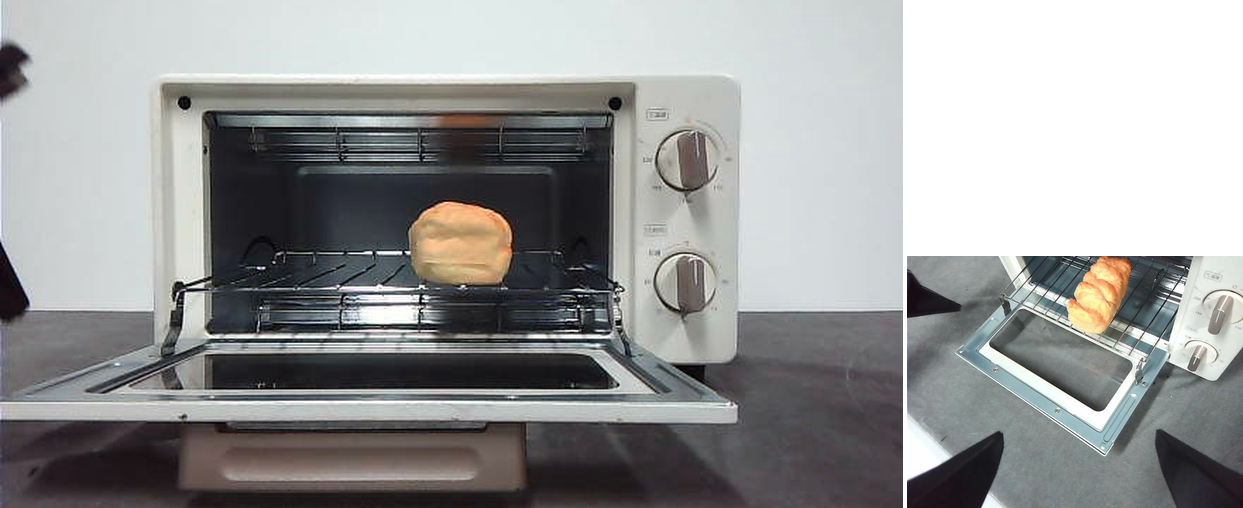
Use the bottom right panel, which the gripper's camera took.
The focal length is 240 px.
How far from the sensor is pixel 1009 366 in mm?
368

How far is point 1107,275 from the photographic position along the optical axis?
0.29 m

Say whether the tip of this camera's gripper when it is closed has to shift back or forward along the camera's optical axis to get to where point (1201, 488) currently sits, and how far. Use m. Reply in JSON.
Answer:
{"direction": "back", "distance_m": 0.040}

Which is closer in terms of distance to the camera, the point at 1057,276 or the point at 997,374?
the point at 997,374

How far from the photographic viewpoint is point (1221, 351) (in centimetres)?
25.9

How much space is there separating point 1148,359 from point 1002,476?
26.4 cm

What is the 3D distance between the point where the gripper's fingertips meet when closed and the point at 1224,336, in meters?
0.20

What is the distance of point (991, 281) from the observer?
51.9cm

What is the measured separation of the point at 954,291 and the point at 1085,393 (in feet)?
1.28

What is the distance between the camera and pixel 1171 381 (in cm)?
35.3

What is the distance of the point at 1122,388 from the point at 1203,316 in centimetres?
13.6

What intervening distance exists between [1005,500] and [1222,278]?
34.7 centimetres

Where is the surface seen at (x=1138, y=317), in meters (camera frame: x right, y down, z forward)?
(0.095, -0.103, 0.382)

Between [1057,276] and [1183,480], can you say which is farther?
[1057,276]

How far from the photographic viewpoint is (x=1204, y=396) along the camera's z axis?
33.4 cm

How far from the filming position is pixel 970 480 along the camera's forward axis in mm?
92

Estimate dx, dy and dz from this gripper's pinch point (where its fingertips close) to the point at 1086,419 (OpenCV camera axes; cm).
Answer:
(0.9, 2.2, 19.3)

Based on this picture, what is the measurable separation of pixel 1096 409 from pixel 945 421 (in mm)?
246

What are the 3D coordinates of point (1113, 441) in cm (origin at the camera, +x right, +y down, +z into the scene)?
(4.3, 7.6, 29.8)

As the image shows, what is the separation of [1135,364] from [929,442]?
338 mm

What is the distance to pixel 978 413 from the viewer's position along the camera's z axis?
38.2cm

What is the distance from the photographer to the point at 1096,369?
382 mm

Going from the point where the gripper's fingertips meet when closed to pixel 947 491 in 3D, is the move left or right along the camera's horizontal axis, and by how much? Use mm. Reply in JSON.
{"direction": "left", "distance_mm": 45}

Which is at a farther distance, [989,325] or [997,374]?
[989,325]

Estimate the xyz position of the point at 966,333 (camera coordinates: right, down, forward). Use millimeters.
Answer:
(-219, -93, 463)

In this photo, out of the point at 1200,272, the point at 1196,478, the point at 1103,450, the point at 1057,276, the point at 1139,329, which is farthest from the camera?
the point at 1057,276

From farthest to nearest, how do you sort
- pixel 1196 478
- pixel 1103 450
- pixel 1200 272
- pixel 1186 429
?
pixel 1186 429 > pixel 1103 450 > pixel 1200 272 > pixel 1196 478
